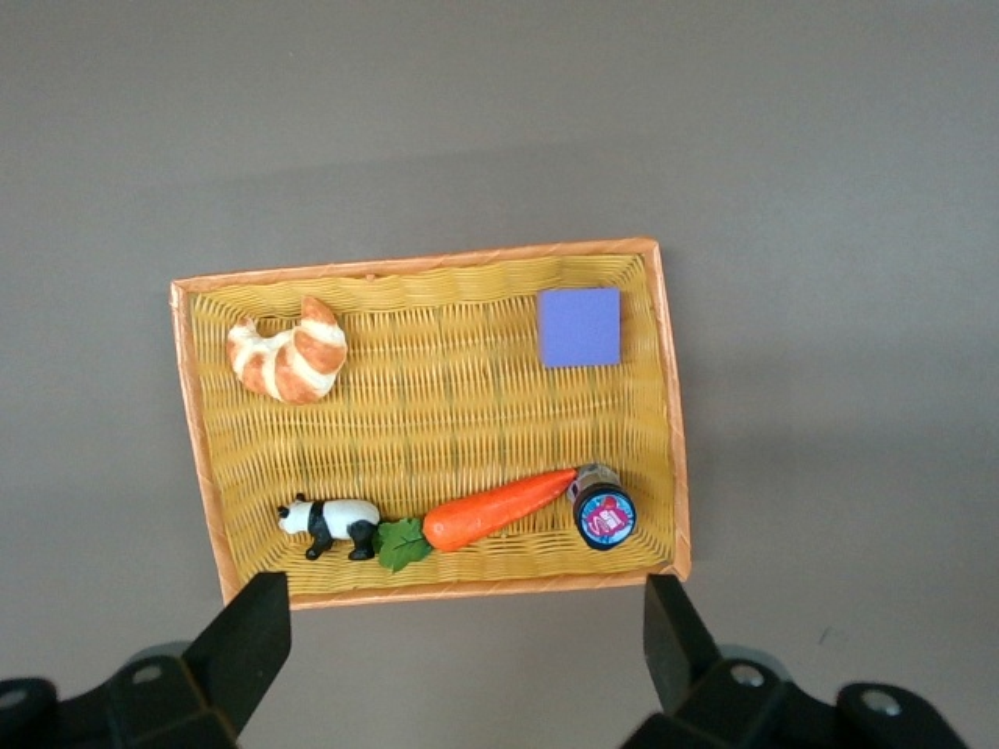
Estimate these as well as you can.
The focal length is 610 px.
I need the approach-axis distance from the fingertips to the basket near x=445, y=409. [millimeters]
384 mm
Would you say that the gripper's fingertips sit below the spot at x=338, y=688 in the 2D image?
No
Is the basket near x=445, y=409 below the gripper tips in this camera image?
No
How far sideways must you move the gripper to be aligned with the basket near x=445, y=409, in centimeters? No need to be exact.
Left by 4 cm
